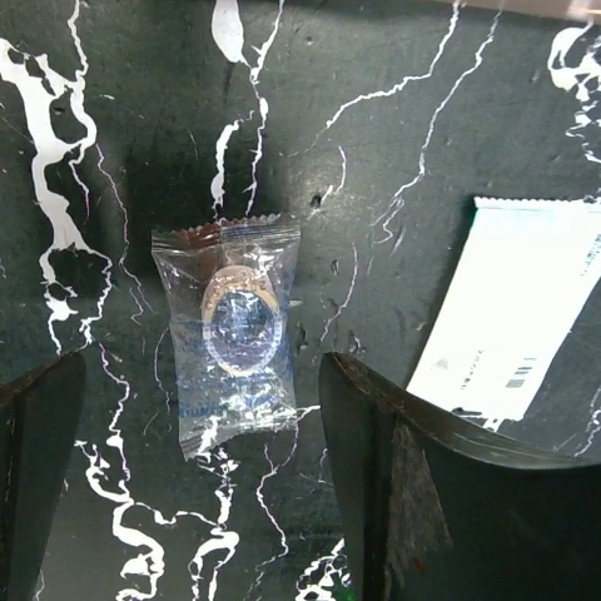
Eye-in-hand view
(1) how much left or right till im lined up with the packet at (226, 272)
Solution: Right by 0.3 inches
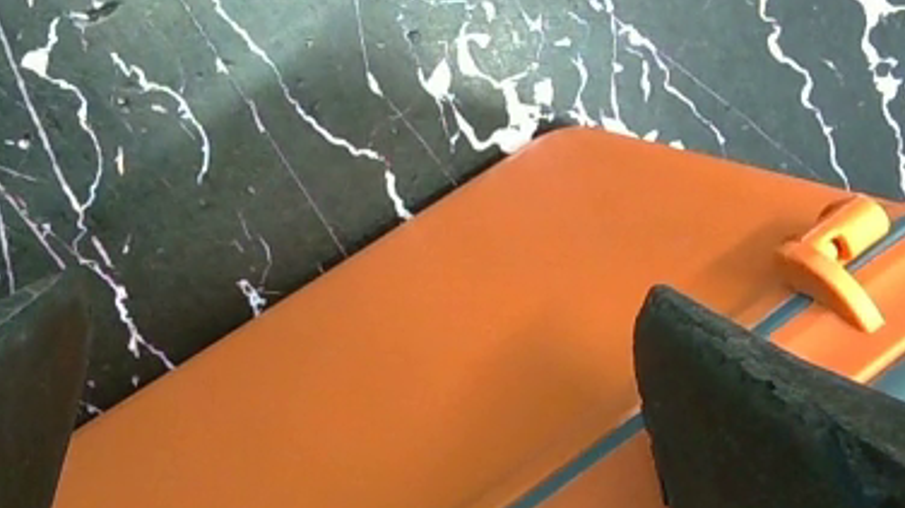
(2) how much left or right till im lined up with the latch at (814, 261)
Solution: Right by 2.9 inches
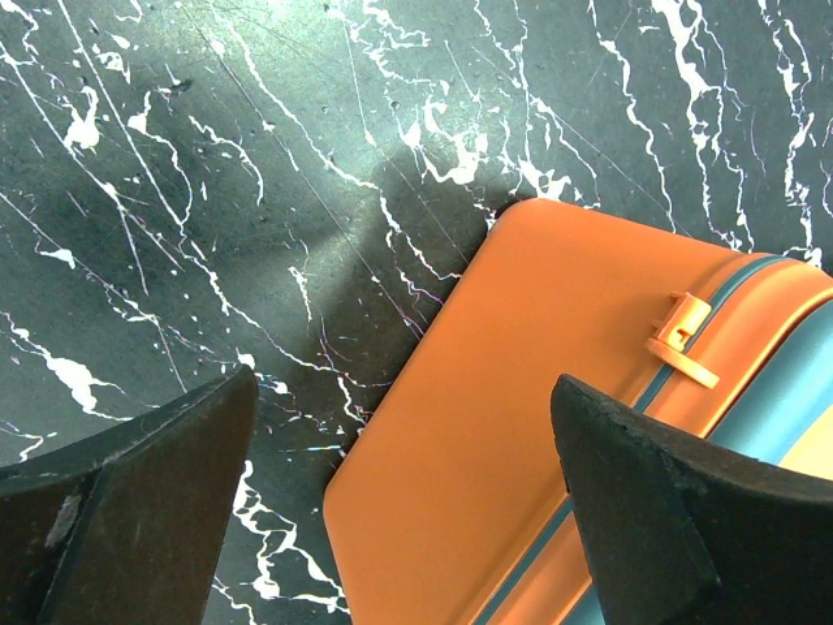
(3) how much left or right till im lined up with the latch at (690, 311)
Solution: Right by 3.1 inches
